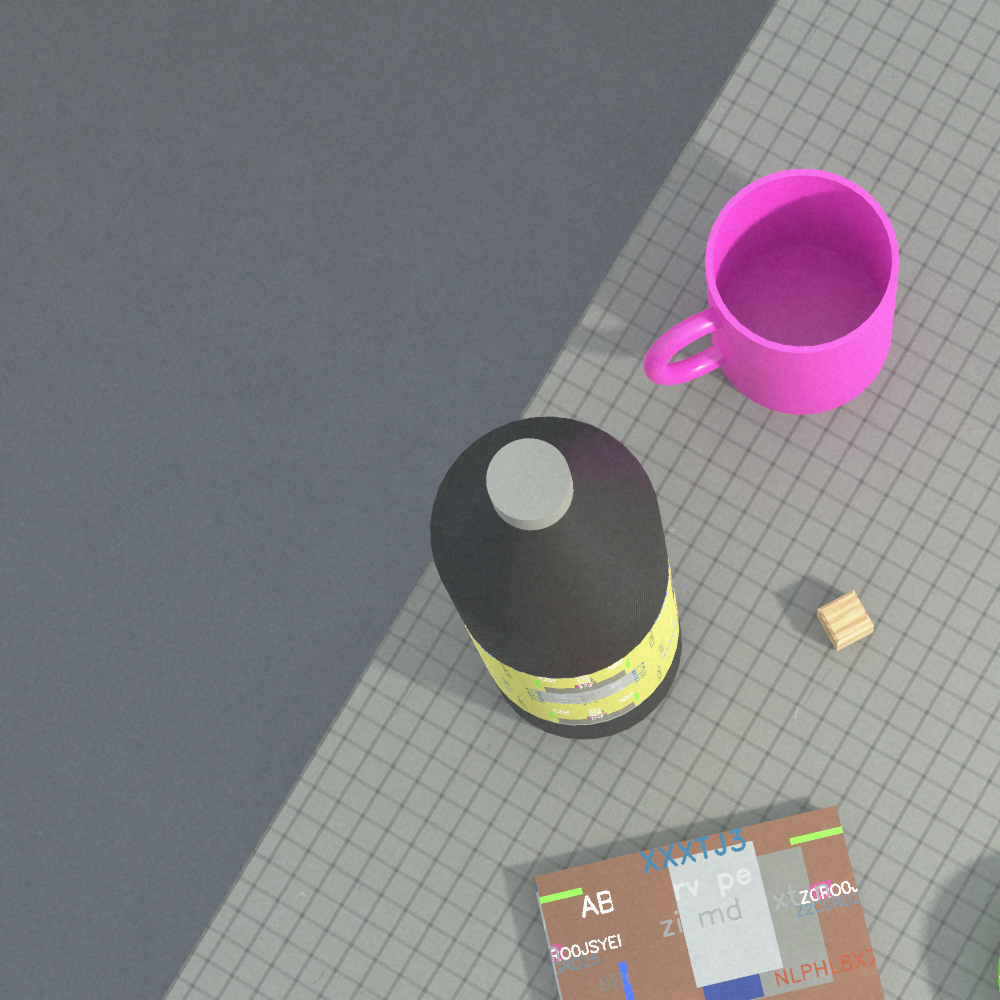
Operator: What's the z-distance of the mug located at <792, 292> from the camera?
Robot: 1.44 meters
Operator: Determine whether the bottle located at <560, 574> is positioned farther from the camera than point <886, 295>. (Y/N)
Robot: N
Operator: Tell me the distance between the bottle located at <560, 574> and the mug located at <792, 292>.
Robot: 0.33 meters
Operator: What distance separates the block located at <845, 620> from point <682, 877>?
Robot: 0.13 meters
Operator: Let me check the distance from point <38, 739> to point <847, 379>.
Robot: 1.06 meters
Operator: Estimate how far from the lens the block located at <845, 620> is.
Robot: 1.39 meters
